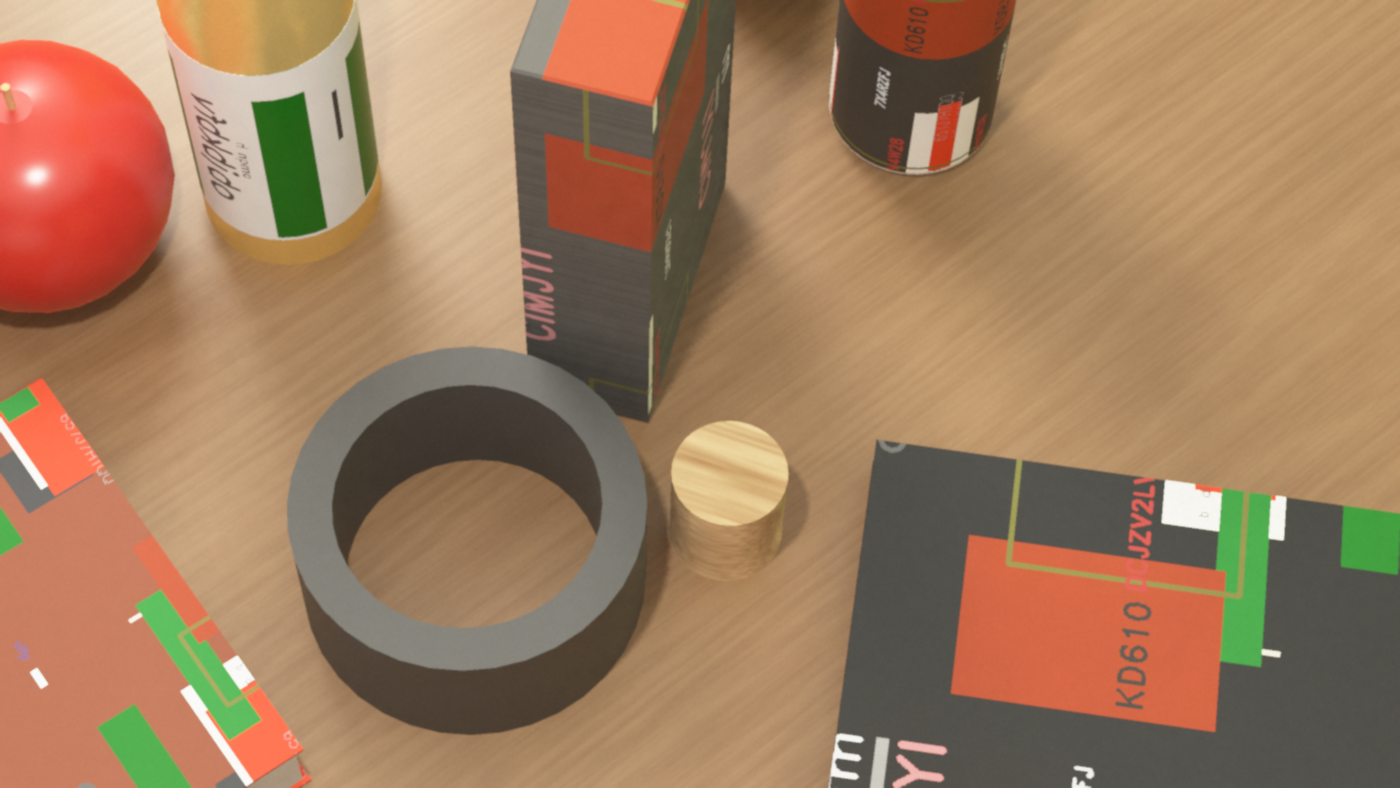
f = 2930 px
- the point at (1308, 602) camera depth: 0.852 m
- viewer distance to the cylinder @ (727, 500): 0.838 m
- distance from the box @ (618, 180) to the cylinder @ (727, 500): 0.112 m
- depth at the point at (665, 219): 0.814 m
